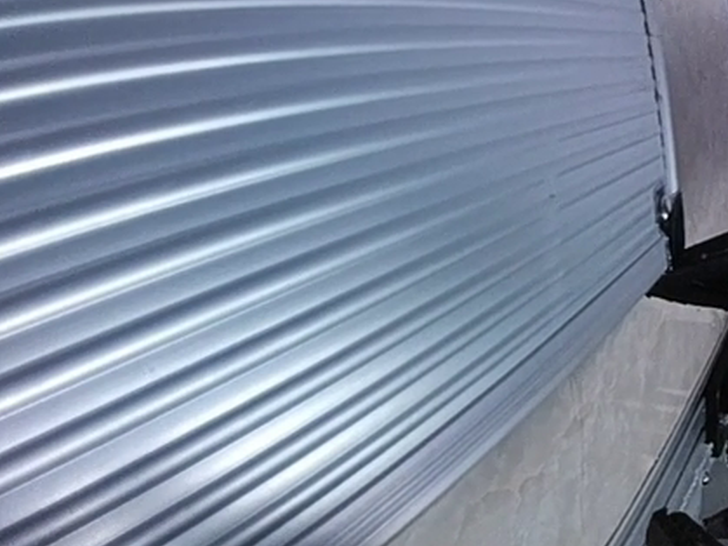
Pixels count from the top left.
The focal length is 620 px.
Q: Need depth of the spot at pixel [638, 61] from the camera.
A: Roughly 4.4 inches.
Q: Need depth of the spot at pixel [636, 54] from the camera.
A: Roughly 4.4 inches.
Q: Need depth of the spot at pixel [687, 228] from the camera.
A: Roughly 13.3 inches.
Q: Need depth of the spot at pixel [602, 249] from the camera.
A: Roughly 3.9 inches.
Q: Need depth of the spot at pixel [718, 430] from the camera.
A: Roughly 15.6 inches.
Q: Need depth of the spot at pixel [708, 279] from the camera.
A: Roughly 7.1 inches.
